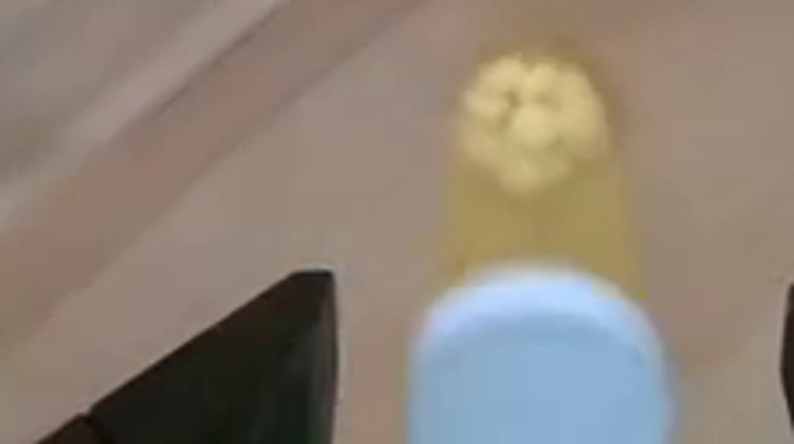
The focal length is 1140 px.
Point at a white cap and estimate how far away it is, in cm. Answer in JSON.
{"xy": [540, 365], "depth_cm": 10.3}
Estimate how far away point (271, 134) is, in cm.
17.0
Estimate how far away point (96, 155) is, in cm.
17.4
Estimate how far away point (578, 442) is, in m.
0.11
